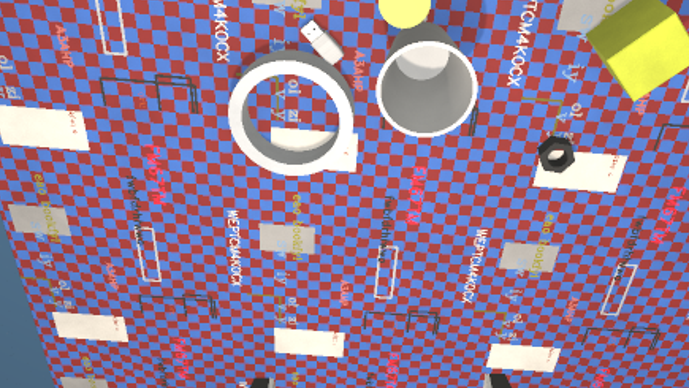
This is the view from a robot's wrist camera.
camera-to-nut at (559, 162) distance ... 50.4 centimeters
more distant: the cup at (425, 83) or the block at (643, 45) ... The cup
the cup at (425, 83) ↔ the plug at (322, 41) distance ... 8.3 centimeters
the plug at (322, 41) camera depth ... 46.5 centimeters
depth at pixel (493, 64) ... 47.3 centimeters
more remote of pixel (179, 279) and pixel (529, 32) ... Pixel (179, 279)
pixel (260, 306) distance from viewpoint ... 61.7 centimeters
